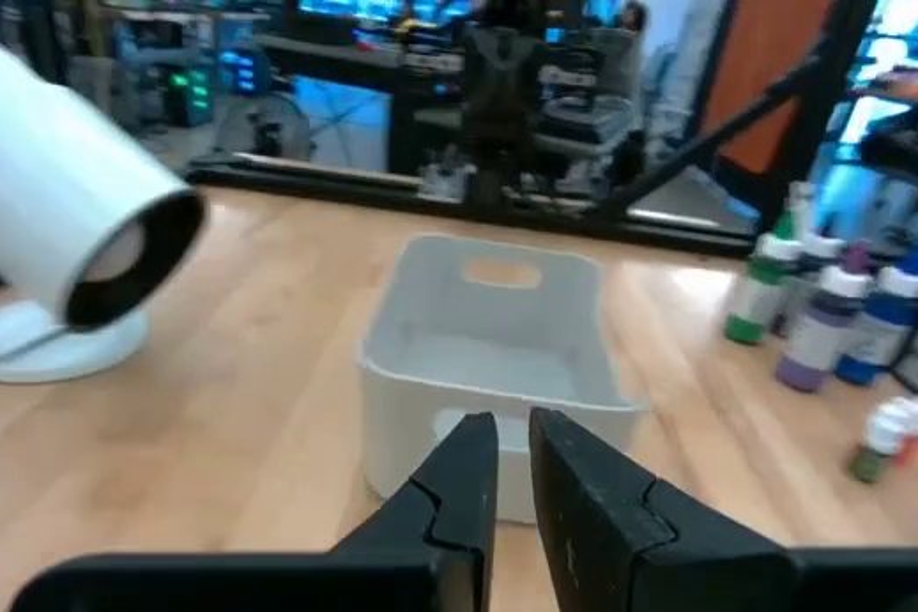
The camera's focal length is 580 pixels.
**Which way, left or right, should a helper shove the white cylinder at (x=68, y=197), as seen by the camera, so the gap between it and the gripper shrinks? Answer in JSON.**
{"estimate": "right"}

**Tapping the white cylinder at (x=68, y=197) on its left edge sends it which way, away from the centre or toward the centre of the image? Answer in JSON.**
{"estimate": "toward the centre"}

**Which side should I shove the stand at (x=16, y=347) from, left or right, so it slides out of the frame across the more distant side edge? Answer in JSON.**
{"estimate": "left"}

